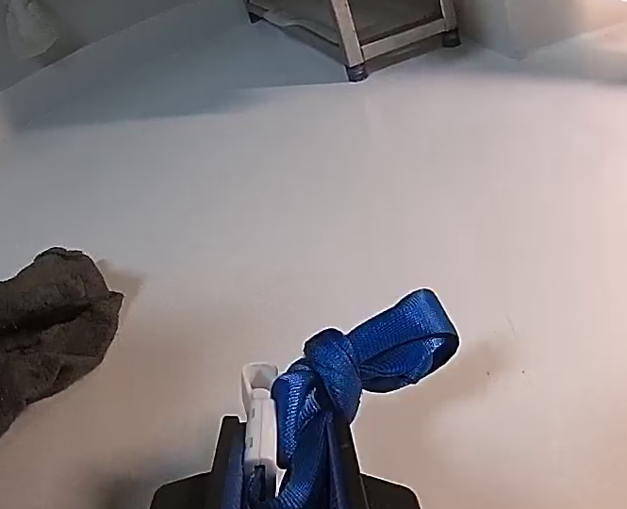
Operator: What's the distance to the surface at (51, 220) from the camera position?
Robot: It's 32.0cm away.
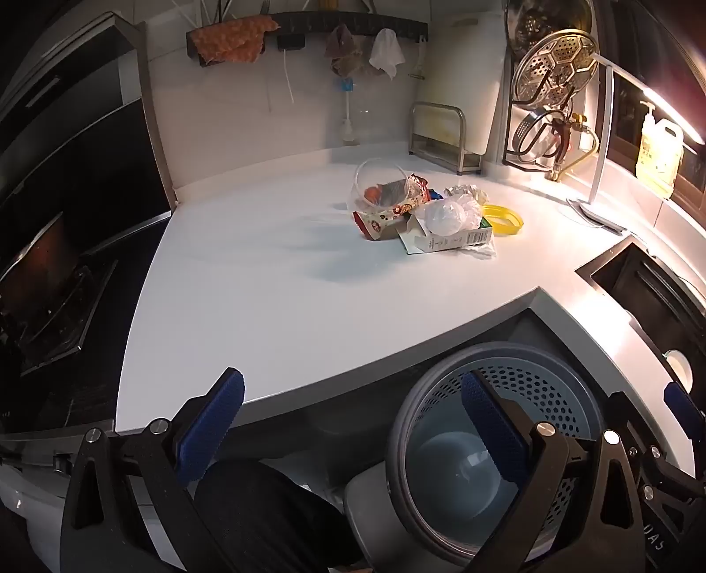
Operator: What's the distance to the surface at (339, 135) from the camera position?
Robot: It's 62.2cm away.
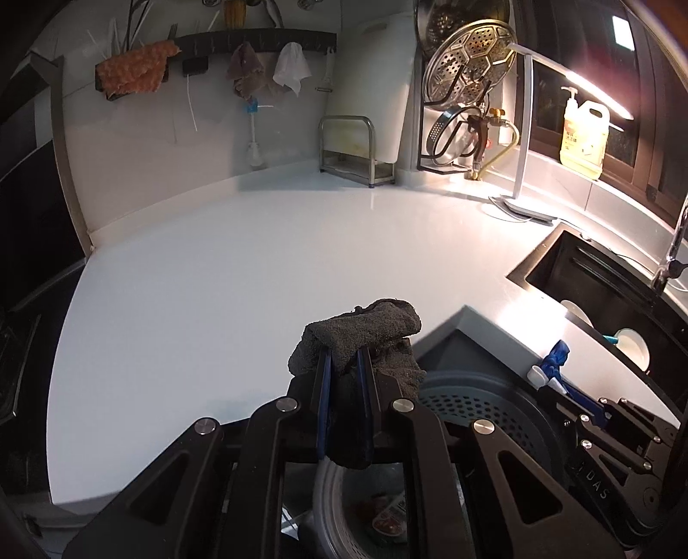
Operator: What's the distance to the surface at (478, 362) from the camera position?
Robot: It's 29.2cm away.
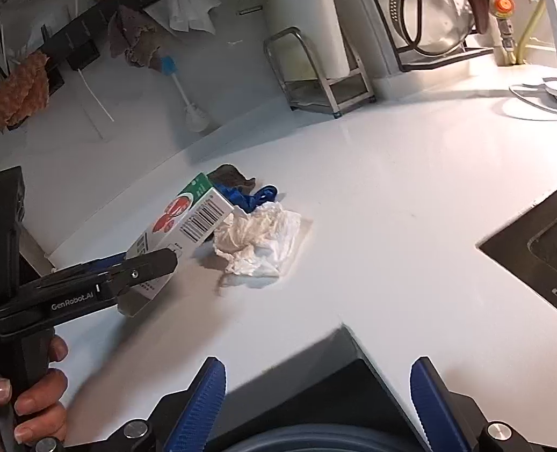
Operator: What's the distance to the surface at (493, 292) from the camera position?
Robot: It's 14.6cm away.
